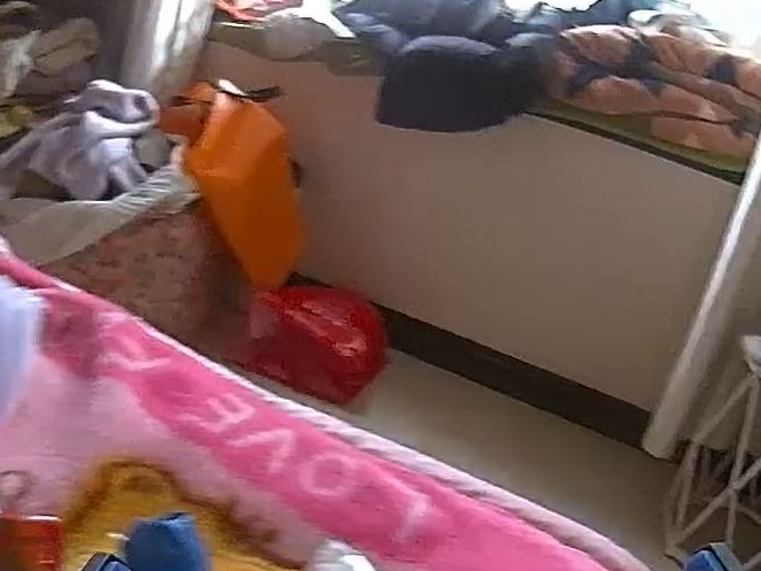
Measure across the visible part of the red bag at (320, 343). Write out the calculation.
Real size ≈ 31.6 cm
Endpoints: (248, 328), (386, 357)
Size in pixels = √((386 - 248)² + (357 - 328)²) = 141 px
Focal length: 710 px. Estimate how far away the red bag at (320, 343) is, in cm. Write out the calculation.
Distance = focal length · real size / size in pixels = 710 · 31.6 / 141 = 159.1 cm
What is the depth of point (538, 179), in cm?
145.2
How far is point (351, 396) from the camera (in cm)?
149.7
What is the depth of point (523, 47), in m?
1.32
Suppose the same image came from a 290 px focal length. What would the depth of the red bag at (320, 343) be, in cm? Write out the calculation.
Distance = focal length · real size / size in pixels = 290 · 31.6 / 141 = 65.0 cm
